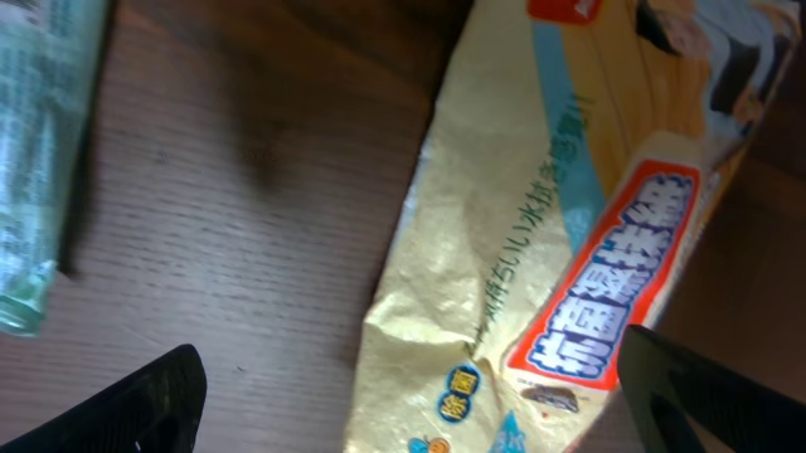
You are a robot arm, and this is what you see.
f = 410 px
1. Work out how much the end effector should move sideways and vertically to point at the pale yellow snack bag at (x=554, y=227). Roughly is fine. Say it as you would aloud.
four centimetres to the right, then two centimetres up
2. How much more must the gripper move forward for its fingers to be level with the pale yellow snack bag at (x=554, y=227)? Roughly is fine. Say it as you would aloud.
three centimetres
